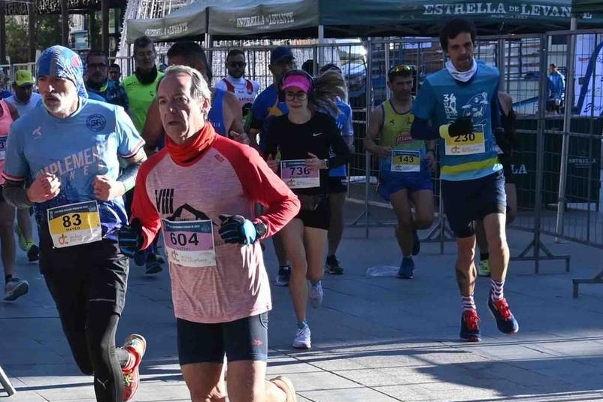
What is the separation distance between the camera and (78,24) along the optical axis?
235 feet

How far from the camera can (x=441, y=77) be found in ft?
36.5

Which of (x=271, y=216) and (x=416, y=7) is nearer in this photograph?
(x=271, y=216)

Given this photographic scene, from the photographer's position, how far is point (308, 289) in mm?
12735

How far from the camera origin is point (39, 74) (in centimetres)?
748

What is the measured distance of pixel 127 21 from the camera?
29026 mm

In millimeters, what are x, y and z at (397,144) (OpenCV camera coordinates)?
(787, -464, 14308)

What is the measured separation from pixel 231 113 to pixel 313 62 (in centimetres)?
688

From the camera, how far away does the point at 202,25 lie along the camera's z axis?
2132cm

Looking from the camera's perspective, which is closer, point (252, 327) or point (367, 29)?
point (252, 327)

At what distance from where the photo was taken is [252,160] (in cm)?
656

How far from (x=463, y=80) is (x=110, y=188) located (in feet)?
13.9

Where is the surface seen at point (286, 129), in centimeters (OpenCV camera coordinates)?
(-11, -51, 1225)

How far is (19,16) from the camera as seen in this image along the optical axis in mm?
72423

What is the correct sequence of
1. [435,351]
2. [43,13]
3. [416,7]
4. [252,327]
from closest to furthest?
1. [252,327]
2. [435,351]
3. [416,7]
4. [43,13]

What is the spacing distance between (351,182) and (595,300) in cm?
963

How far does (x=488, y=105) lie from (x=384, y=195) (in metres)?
5.12

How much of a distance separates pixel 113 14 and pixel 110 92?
50.1 metres

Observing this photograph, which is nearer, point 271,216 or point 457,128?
point 271,216

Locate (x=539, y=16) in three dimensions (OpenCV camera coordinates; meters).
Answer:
(2.48, -1.93, 18.29)

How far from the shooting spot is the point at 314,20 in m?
17.5

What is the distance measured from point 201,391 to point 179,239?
0.59 meters

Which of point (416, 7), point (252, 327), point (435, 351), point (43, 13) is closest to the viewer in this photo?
point (252, 327)
